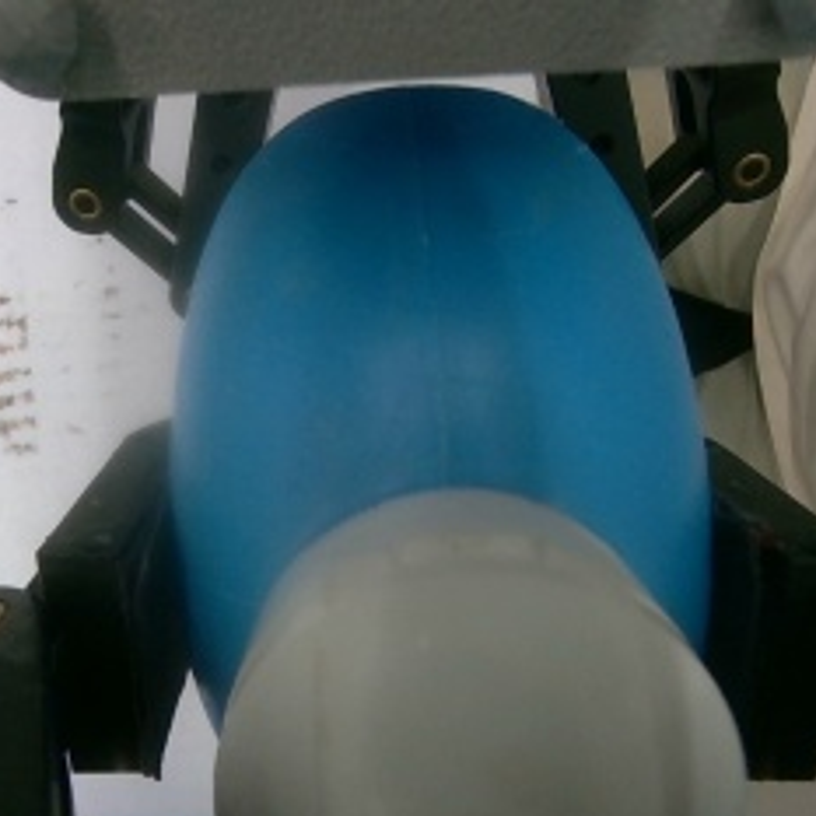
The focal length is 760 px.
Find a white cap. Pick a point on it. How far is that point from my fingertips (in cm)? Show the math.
Where the fingertips would meet: pixel (404, 472), depth ≈ 11.4 cm
White cap: pixel (478, 698), depth ≈ 5.6 cm
Ahead = object depth − fingertip depth = 5.6 − 11.4 = -5.8 cm
Right of the fingertips ≈ 0.1 cm
Down from the fingertips ≈ 1.3 cm
Straight-line distance = √(ahead² + right² + down²) = √((-5.8)² + 0.1² + 1.3²) = 5.9 cm
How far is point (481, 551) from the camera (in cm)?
6.1
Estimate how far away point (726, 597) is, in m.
0.08
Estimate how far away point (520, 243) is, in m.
0.08
